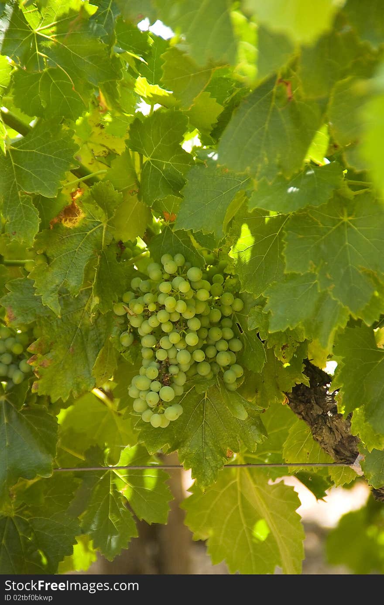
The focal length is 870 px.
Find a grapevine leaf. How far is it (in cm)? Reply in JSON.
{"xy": [205, 432], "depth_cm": 97.2}
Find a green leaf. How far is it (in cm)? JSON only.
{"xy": [77, 248], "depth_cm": 95.0}
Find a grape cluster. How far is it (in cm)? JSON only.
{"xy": [179, 334], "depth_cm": 93.5}
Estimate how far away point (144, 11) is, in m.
0.744
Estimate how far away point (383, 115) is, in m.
0.506
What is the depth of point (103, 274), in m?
0.958
